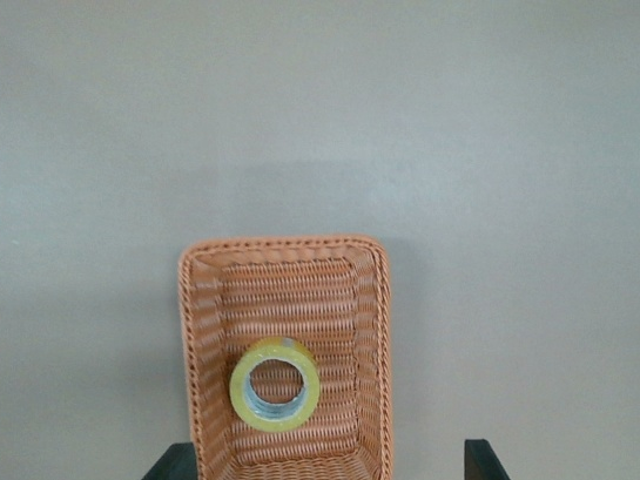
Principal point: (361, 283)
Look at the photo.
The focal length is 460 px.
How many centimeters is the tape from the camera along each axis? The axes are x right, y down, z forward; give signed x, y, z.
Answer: (-11.4, 16.9, 57.4)
